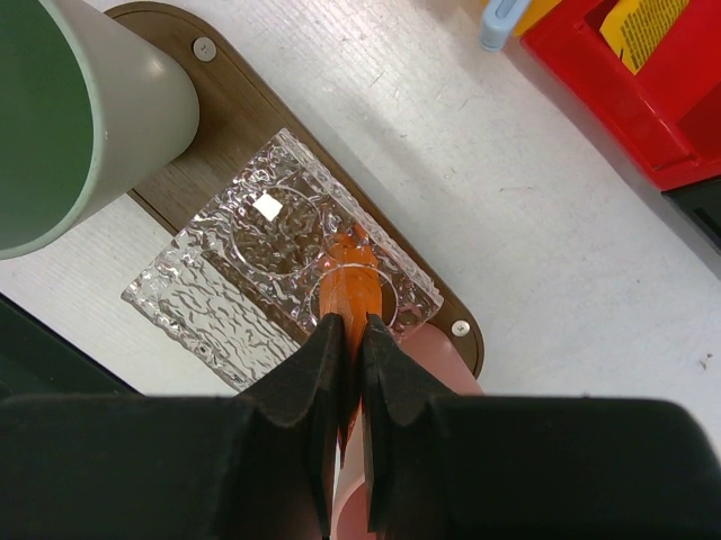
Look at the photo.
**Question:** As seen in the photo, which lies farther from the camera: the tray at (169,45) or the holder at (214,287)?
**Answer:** the tray

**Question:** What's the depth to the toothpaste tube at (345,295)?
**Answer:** approx. 16.0 centimetres

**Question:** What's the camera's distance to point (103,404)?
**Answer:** approx. 3.3 centimetres

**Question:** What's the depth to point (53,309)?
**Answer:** approx. 31.0 centimetres

